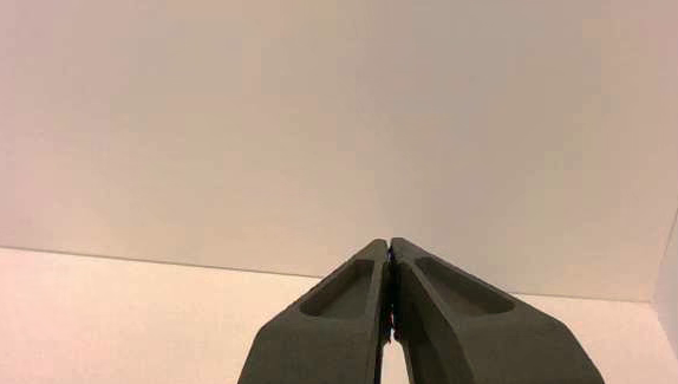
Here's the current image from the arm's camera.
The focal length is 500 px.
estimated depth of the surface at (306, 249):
66.5 centimeters
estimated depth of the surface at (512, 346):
7.8 centimeters
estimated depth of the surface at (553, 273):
62.5 centimeters
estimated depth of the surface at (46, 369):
58.7 centimeters
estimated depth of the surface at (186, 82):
57.6 centimeters
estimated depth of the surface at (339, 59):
53.3 centimeters
